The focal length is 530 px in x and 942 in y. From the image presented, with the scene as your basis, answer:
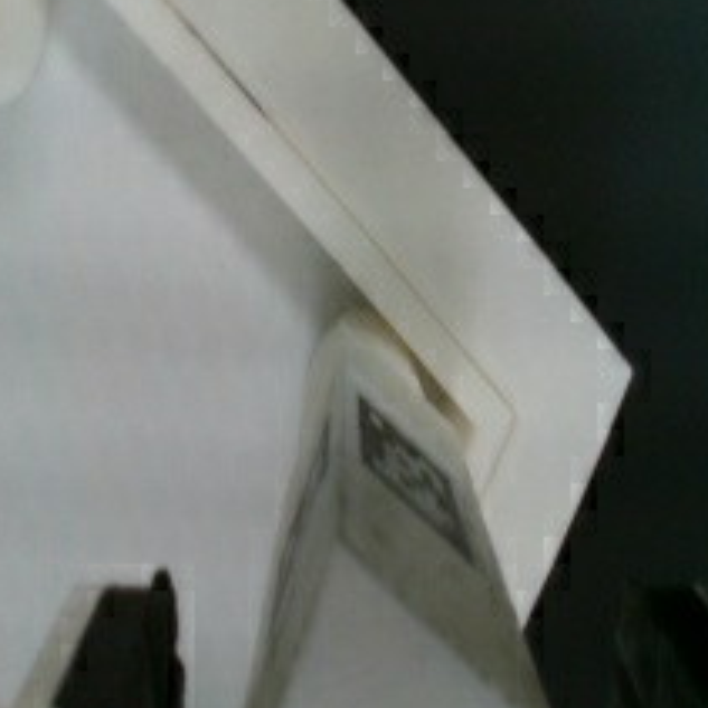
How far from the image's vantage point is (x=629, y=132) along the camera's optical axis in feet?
0.474

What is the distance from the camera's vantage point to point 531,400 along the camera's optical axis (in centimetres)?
12.5

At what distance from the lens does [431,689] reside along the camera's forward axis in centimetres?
6.0

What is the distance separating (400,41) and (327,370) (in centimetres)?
5.5

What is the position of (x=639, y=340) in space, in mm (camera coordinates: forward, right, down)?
(152, 82, -2)

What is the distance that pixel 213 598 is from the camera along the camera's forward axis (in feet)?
0.511

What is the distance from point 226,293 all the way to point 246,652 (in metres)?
0.061

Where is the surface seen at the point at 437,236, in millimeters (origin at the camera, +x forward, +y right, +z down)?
(119, 19, -15)

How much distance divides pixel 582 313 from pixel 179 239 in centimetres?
10.2

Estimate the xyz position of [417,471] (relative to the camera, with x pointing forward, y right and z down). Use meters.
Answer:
(0.091, 0.011, 0.011)

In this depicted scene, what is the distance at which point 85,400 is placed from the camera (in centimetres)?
14.7

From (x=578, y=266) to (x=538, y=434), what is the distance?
0.039 meters

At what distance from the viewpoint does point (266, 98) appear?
0.372 feet

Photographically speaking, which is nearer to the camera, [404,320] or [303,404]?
[404,320]

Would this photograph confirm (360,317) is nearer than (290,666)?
No

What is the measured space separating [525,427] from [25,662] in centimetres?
14.6

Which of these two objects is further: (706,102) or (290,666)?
(706,102)

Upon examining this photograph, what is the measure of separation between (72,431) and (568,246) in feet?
0.462

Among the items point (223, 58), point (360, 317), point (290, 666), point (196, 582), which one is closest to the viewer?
point (290, 666)

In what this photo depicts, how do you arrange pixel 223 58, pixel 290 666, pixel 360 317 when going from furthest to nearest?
pixel 360 317 > pixel 223 58 > pixel 290 666

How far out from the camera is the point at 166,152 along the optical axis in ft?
0.456

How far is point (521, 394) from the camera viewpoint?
0.409ft

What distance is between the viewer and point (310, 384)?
0.139m
